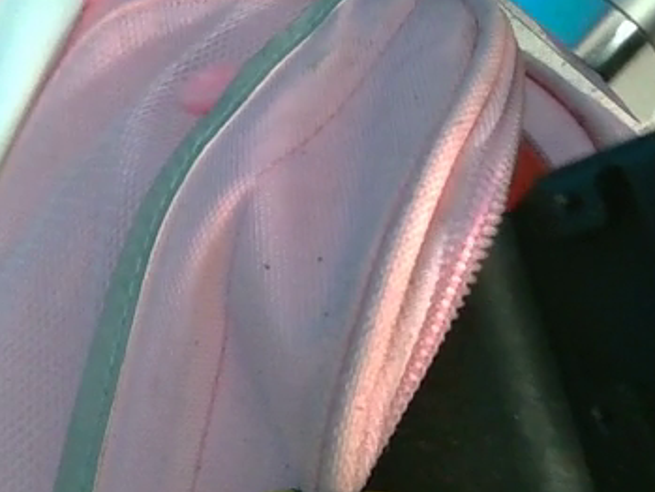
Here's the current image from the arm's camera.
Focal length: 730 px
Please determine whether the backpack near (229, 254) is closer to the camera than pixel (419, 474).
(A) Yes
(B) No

(B)

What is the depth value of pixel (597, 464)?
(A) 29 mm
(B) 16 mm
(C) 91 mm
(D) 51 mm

(C)

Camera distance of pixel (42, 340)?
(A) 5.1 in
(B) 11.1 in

(A)

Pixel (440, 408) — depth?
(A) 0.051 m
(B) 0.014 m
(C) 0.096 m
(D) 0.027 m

(C)

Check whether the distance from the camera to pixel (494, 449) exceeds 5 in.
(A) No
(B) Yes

(A)

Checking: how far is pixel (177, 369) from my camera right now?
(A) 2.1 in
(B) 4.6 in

(B)

